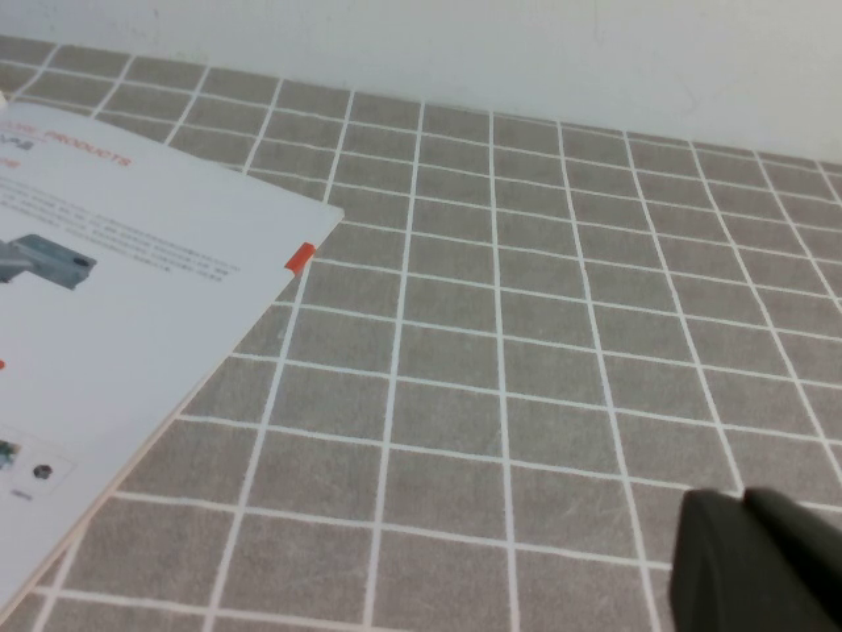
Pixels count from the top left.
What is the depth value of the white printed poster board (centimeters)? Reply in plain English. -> It's roughly 36.8 cm from the lens.
